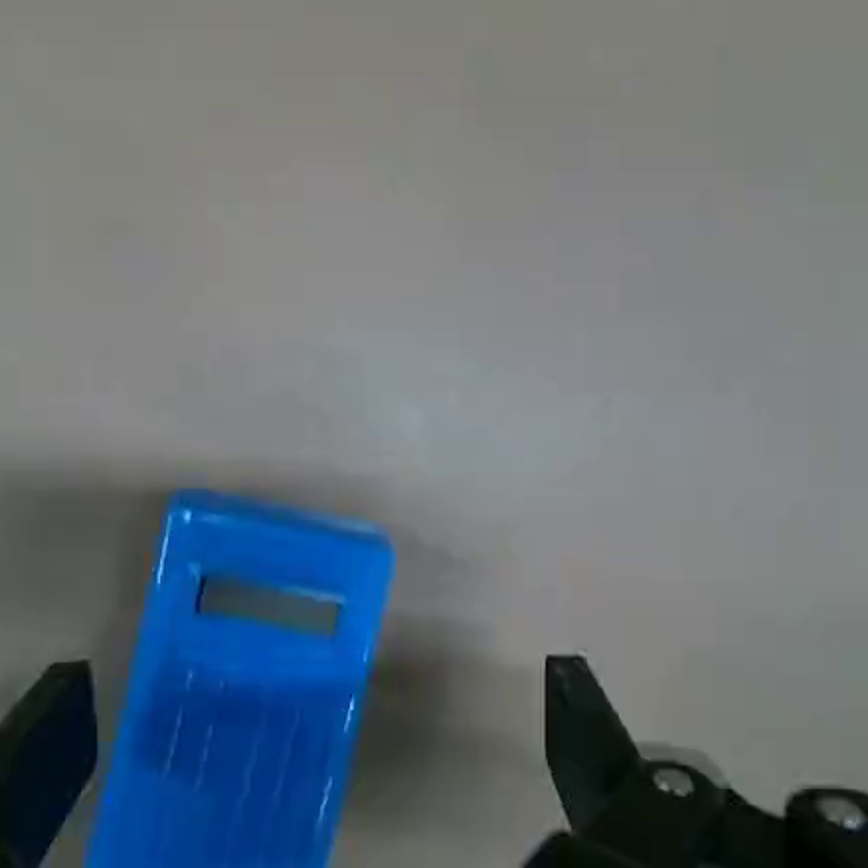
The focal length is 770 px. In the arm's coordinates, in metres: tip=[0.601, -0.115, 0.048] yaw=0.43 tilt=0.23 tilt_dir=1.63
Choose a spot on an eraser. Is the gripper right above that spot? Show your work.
Eraser: at (244, 700)
Where the gripper would land: (325, 657)
Gap right in the picture ≈ -0.017 m
Gap up in the picture ≈ -0.009 m
Picture right, in the arm's axes = (cos(yaw), sin(yaw)) = (cos(0.43), sin(0.43)) = (0.909, 0.417)
Picture up, in the arm's axes = (-sin(yaw), cos(yaw)) = (-0.417, 0.909)
Move = gap right * picture right + gap up * picture up = -0.017 * (0.909, 0.417) + (-0.009) * (-0.417, 0.909) = (-0.012, -0.015) m
Goal = tip + move = (0.601, -0.115) + (-0.012, -0.015) = (0.589, -0.130) m
Length of the move = sqrt((-0.012)^2 + (-0.015)^2) = 0.019 m
Lined up (within 0.02 m)? 0.019 < 0.02, so yes
